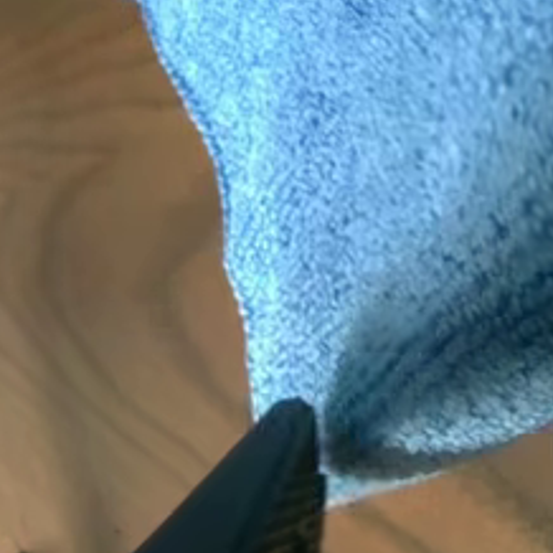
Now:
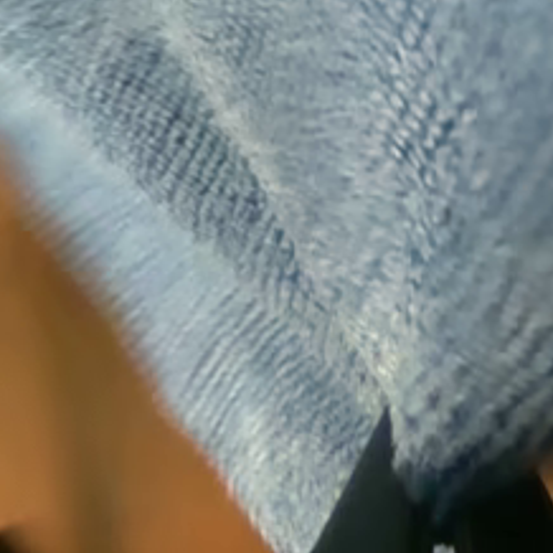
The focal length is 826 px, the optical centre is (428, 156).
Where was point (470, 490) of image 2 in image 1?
on the gripper
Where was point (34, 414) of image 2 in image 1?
[33, 432]
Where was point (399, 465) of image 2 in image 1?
on the gripper
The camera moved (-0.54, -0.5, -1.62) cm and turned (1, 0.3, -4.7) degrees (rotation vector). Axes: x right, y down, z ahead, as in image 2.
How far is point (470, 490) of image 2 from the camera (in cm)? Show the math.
In image 1: it moves with the camera, so can't triangulate
Estimated depth ≈ 6.9 cm
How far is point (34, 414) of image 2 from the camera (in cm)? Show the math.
In image 1: (33, 432)
Lens distortion: small
Corrected for the turn = (33, 432) rotated by (-1, -0.3, 4.7) degrees = (3, 415)
Parallax in x = 3 − 34 = -31 px
Pixels from centre = 3 − 428 = -425 px
Depth = (focal length × move right − pixels from centre × move ahead) / parallax = (826 × (-0.54) − (-425) × (-1.62)) / (-31) = (-446.04 − 688.5) / (-31) = -1134.54 / (-31) = 36.6 cm
